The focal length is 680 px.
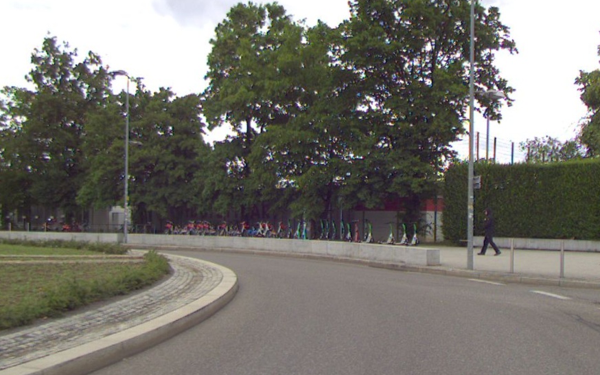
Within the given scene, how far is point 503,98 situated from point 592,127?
802 centimetres

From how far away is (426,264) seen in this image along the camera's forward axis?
19.8 metres

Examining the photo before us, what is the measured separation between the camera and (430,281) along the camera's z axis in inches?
580

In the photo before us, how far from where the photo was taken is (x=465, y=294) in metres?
12.5

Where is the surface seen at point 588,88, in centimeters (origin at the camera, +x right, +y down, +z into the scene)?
(1787, -587, 4222)

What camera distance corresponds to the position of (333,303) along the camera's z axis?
10586 mm

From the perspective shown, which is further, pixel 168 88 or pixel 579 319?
pixel 168 88

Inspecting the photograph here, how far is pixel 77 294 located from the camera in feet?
29.0

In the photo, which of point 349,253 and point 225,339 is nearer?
point 225,339

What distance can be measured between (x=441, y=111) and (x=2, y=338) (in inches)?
1134

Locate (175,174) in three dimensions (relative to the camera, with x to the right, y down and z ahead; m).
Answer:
(-9.02, -0.88, 49.02)

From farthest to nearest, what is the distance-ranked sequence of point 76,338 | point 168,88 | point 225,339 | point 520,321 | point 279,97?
1. point 168,88
2. point 279,97
3. point 520,321
4. point 225,339
5. point 76,338

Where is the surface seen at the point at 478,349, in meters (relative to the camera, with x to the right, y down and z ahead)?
(1.94, 1.70, 7.27)

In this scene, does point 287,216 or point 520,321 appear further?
point 287,216

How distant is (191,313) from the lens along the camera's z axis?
28.6 feet

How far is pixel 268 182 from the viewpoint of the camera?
4055 cm

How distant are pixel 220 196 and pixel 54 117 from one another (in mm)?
21128

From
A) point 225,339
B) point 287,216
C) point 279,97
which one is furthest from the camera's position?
point 287,216

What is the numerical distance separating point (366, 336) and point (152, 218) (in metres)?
50.3

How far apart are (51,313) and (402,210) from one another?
31728 millimetres

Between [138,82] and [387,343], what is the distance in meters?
48.5

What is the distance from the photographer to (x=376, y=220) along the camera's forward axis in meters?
44.0

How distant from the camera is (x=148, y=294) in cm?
986
